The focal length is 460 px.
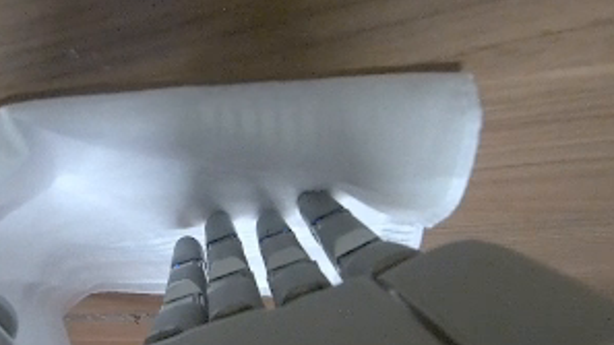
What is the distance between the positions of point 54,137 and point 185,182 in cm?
4.5

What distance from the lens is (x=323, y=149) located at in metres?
0.14

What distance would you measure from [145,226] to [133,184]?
2.5 centimetres

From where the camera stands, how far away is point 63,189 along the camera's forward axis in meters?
0.15

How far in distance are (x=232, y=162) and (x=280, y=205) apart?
23 mm

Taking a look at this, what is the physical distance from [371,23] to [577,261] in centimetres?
20.9

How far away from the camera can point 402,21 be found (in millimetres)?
132

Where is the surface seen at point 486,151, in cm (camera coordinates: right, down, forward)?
(5.8, -0.6, 18.8)

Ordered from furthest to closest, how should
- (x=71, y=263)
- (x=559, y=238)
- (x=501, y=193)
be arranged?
1. (x=559, y=238)
2. (x=501, y=193)
3. (x=71, y=263)

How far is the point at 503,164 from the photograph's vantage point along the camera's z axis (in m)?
0.20

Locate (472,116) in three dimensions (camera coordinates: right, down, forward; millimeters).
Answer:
(42, -14, 148)

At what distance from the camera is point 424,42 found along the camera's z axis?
0.14 m

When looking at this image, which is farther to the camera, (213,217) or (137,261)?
(137,261)

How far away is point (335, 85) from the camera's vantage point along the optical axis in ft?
0.45

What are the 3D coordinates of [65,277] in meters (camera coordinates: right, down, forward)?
(-0.110, 0.045, 0.189)

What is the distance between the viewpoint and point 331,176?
0.15 meters

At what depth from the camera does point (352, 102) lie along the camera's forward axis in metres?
0.14

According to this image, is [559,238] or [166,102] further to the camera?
[559,238]

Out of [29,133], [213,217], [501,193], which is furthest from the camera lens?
[501,193]

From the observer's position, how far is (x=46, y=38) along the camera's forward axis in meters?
0.12

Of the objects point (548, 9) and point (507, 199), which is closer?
point (548, 9)

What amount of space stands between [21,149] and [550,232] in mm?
232

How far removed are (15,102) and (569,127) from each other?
17.7 centimetres
